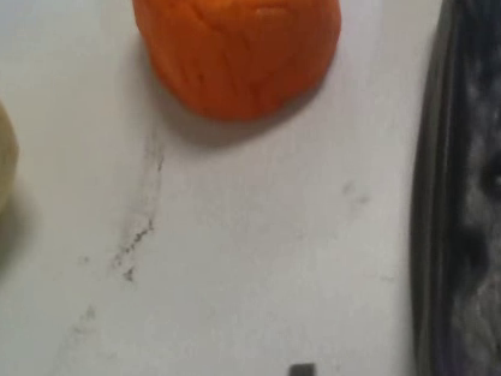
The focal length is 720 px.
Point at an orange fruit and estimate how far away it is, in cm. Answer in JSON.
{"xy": [236, 34], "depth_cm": 20.6}
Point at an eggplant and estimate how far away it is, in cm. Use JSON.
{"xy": [484, 238], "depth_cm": 19.7}
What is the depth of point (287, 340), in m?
0.21
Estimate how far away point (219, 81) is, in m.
0.22
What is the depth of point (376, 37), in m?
0.25
